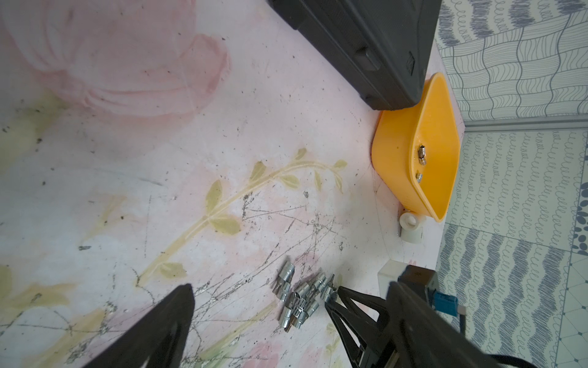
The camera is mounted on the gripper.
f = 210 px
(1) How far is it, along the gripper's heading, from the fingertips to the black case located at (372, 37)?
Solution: Something like 15.5 centimetres.
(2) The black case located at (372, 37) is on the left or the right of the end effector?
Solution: Right!
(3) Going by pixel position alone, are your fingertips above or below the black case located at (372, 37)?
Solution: The fingertips appear below the black case located at (372, 37) in the 2D image.
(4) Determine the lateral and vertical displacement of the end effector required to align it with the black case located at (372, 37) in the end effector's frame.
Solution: The gripper should go 7.4 centimetres right and 11.1 centimetres up.
